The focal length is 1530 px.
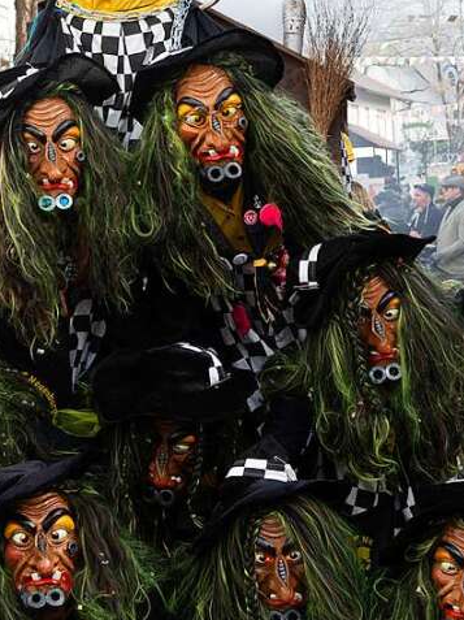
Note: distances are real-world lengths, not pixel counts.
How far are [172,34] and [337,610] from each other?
1613 millimetres

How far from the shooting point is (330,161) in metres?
4.11

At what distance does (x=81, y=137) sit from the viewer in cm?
377

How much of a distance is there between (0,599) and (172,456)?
640mm

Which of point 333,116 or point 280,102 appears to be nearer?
point 280,102

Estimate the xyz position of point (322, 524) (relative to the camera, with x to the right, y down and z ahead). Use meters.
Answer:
(0.21, 0.50, 3.63)

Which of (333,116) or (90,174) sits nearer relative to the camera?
(90,174)

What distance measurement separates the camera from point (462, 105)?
1568 inches

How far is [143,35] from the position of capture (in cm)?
414

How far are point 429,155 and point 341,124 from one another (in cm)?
3251

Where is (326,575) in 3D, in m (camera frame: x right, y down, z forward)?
(0.22, 0.61, 3.58)

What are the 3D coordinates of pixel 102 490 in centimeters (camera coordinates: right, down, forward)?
(-33, 45, 388)

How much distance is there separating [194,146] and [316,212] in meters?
0.41

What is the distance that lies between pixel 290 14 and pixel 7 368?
31.1 feet

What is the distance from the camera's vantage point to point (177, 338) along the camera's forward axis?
406cm

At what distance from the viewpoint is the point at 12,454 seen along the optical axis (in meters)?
3.96

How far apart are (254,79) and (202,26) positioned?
15.4 inches

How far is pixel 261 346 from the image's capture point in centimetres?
417

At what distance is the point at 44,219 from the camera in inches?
148

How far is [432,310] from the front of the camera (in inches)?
151

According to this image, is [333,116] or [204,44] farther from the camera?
[333,116]
